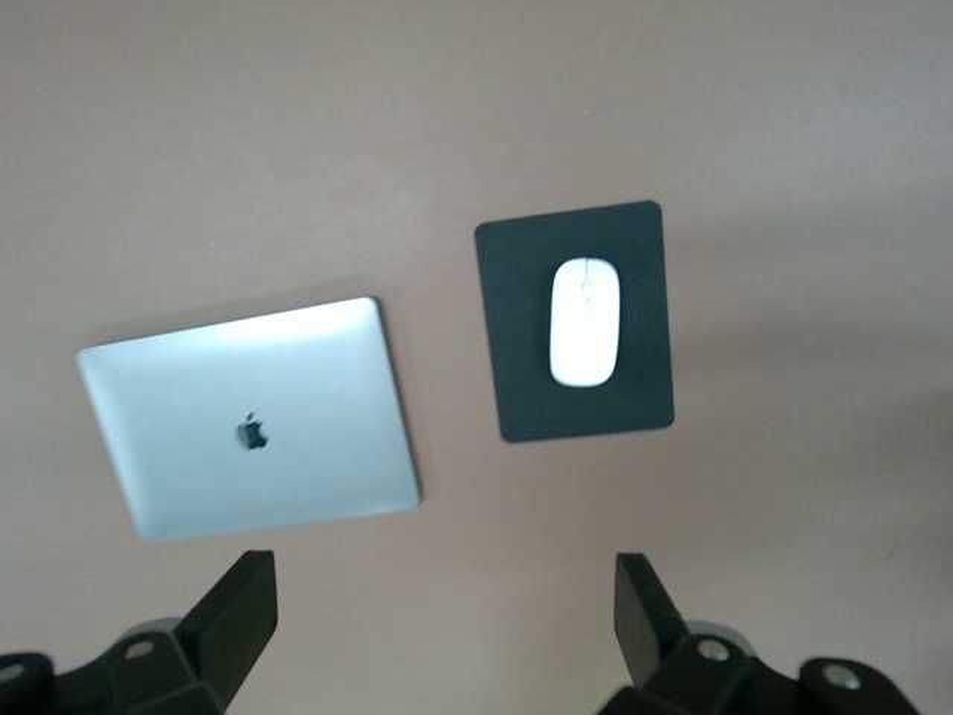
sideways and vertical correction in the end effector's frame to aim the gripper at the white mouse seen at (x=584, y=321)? right by 9.9cm and up by 7.0cm
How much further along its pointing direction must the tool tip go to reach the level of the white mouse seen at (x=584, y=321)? 34.2cm
